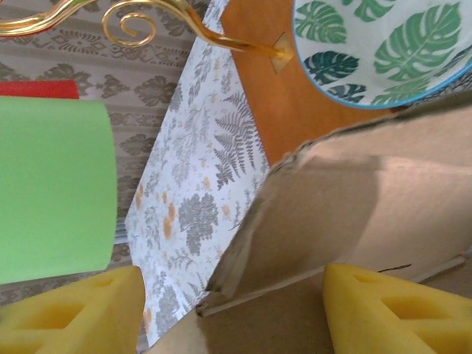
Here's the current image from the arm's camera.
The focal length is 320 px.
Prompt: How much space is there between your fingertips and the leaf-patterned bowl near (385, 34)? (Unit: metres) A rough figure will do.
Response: About 0.18 metres.

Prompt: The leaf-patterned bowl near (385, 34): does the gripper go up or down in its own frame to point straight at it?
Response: Up.

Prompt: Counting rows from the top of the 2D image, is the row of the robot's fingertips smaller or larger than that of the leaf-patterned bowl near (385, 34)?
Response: Larger.

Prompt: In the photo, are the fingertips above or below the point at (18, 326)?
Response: Above.

